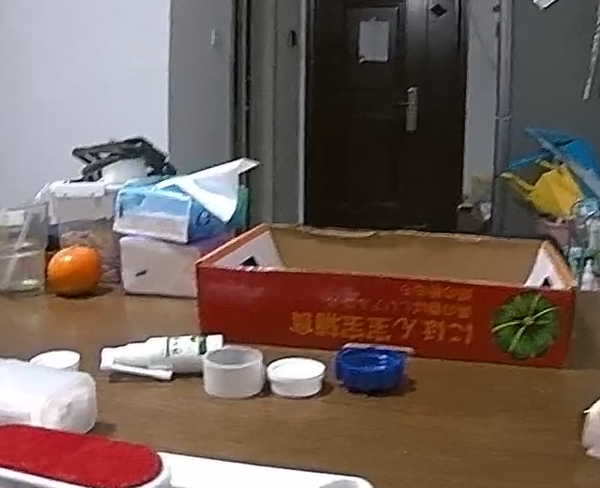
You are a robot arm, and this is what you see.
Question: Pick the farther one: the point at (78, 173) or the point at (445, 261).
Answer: The point at (78, 173).

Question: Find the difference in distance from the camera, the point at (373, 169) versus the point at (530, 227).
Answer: 194 centimetres.

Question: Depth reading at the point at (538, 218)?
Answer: 294 centimetres.

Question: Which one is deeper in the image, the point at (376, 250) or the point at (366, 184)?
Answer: The point at (366, 184).

